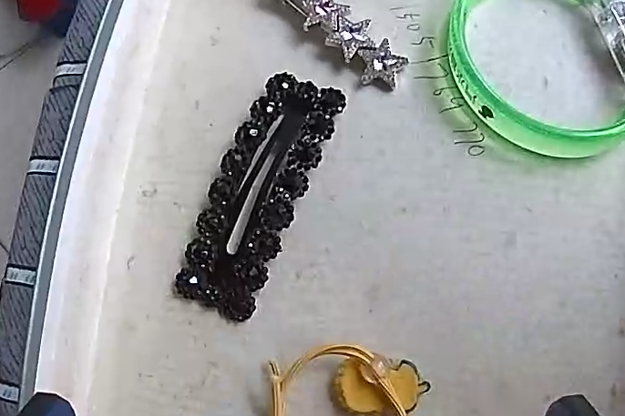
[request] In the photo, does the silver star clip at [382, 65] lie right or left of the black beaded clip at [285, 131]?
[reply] right
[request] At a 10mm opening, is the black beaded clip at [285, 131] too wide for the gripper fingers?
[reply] yep
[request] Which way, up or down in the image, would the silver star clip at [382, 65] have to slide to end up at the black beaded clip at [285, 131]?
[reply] down
